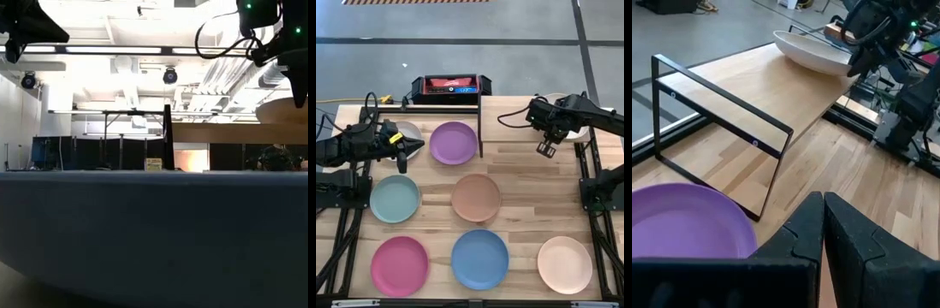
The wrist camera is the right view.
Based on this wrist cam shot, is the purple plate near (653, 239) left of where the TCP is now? Yes.
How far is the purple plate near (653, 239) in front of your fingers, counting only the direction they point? 19.3 cm.
